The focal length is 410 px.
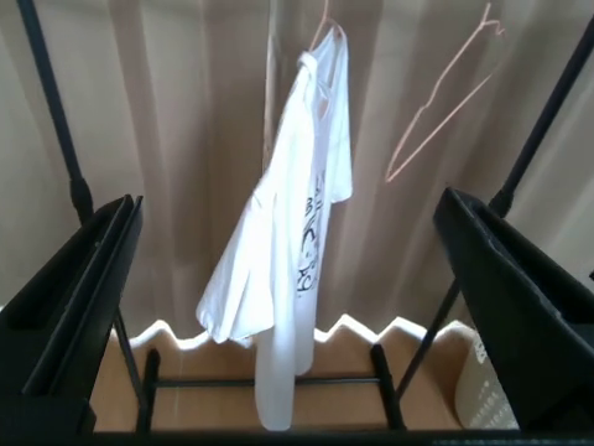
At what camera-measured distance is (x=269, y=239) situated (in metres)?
0.50

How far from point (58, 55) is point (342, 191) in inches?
25.49

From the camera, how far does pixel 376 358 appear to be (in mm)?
1423

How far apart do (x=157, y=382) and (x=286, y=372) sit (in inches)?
28.69

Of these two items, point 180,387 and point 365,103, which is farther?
point 180,387

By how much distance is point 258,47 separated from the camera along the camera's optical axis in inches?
30.98

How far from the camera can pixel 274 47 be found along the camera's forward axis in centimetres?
78.6

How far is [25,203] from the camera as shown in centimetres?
98.4

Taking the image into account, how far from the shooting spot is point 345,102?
2.622ft

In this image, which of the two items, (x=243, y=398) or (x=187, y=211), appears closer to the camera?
(x=187, y=211)

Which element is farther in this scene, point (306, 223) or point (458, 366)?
point (458, 366)

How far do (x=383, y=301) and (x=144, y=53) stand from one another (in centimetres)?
101.1

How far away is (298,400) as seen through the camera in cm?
129.7

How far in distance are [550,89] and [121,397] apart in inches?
55.35

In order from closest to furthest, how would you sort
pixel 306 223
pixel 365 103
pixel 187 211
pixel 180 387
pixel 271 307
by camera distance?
1. pixel 271 307
2. pixel 306 223
3. pixel 365 103
4. pixel 187 211
5. pixel 180 387

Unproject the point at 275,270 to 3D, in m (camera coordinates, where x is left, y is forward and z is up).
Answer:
(0.029, 0.538, -0.063)

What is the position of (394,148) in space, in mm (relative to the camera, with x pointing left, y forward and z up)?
(-234, 1015, 182)

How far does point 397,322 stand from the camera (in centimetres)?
153.5

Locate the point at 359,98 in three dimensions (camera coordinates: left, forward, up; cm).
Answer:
(-12.7, 85.4, 25.6)

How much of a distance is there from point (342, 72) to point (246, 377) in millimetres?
1012

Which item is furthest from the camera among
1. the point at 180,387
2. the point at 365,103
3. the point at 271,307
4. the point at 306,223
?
the point at 180,387

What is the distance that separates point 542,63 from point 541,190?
14.23 inches

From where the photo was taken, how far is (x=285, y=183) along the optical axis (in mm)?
495
